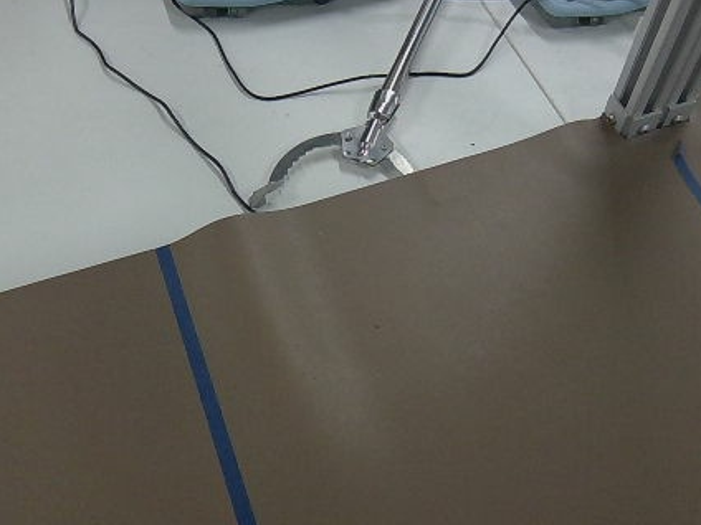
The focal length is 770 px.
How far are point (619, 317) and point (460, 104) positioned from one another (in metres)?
0.329

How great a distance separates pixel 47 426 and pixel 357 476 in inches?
7.68

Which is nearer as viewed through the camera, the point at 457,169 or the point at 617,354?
the point at 617,354

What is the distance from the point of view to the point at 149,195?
71.5cm

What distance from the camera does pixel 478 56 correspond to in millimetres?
815

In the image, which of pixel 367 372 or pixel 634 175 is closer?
pixel 367 372

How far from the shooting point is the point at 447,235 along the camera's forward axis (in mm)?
562

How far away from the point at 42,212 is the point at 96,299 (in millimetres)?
211

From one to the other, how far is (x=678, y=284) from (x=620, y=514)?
17.8 cm

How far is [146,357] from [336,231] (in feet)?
0.521

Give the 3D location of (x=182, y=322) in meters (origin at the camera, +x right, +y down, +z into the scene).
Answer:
(-0.112, 0.041, 0.524)

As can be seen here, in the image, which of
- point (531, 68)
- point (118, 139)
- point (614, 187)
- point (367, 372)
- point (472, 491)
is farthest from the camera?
point (531, 68)

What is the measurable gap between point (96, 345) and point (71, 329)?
0.073ft

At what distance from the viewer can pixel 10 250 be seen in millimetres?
681

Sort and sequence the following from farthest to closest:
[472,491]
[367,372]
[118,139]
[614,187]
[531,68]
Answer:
[531,68] > [118,139] > [614,187] > [367,372] > [472,491]

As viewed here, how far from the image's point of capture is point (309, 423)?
1.588 feet

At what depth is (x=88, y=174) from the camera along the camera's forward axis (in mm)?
729

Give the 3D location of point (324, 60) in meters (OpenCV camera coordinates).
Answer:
(-0.026, -0.211, 0.813)

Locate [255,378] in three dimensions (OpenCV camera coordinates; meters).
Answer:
(-0.061, 0.076, 0.501)

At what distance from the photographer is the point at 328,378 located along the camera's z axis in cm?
50.0

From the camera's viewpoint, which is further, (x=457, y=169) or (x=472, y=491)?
(x=457, y=169)

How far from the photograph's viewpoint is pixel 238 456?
47.2 centimetres

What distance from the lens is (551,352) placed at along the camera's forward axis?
1.673ft
